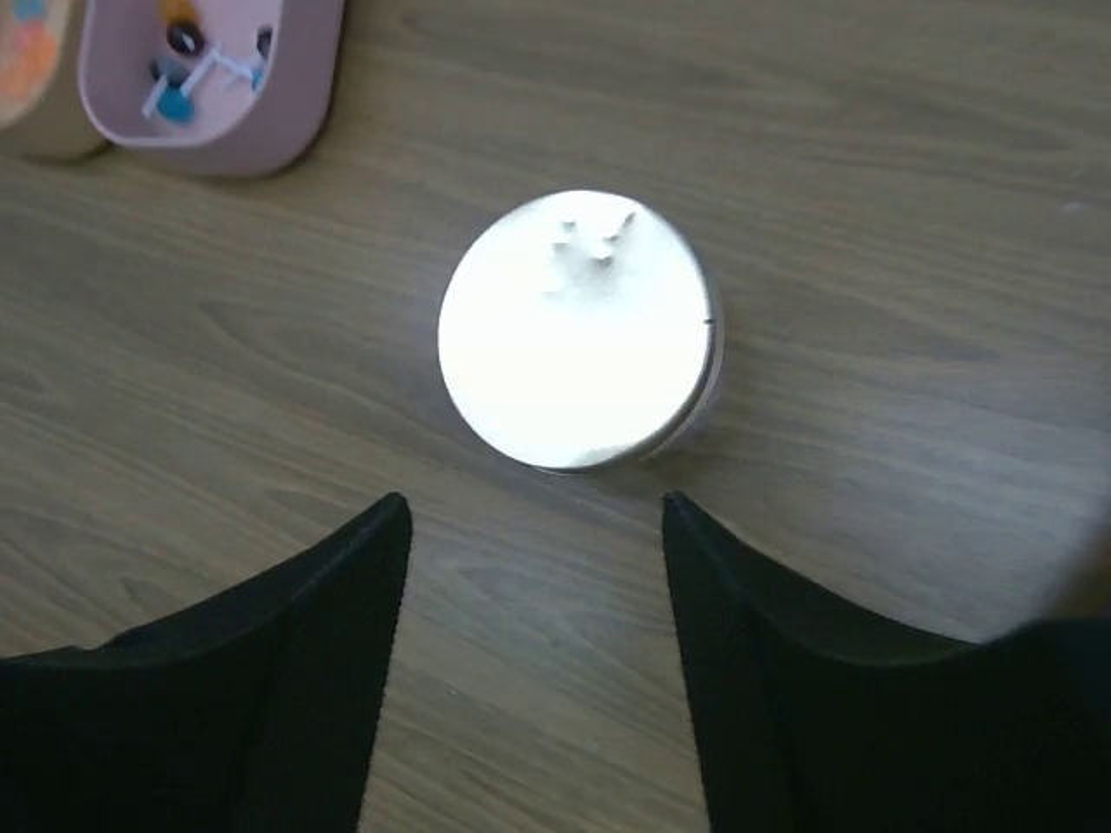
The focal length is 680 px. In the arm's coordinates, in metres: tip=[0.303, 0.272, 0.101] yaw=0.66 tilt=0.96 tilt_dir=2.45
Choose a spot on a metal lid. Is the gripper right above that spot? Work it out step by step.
Metal lid: at (577, 316)
Where the gripper would land: (629, 489)
Offset right in the image ~ 0.000 m
Offset up in the image ~ 0.049 m
Image right, in the arm's axes = (cos(yaw), sin(yaw)) = (cos(0.66), sin(0.66)) = (0.790, 0.613)
Image up, in the arm's axes = (-sin(yaw), cos(yaw)) = (-0.613, 0.790)
Move = offset right * image right + offset up * image up = 0.000 * (0.790, 0.613) + 0.049 * (-0.613, 0.790) = (-0.030, 0.039) m
New position = tip + move = (0.303, 0.272) + (-0.030, 0.039) = (0.273, 0.311) m
Length of the move = sqrt((-0.030)**2 + 0.039**2) = 0.049 m
Lined up (within 0.02 m)? 0.049 >= 0.02, so no
